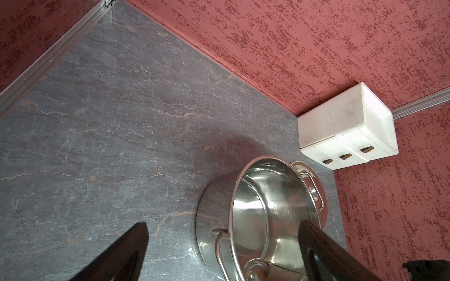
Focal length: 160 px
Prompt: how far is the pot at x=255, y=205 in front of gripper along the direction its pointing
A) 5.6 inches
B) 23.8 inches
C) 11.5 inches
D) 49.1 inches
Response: C) 11.5 inches

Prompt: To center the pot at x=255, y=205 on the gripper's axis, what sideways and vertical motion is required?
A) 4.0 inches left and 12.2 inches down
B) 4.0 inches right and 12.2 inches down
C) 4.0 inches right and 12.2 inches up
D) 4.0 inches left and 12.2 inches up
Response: B) 4.0 inches right and 12.2 inches down

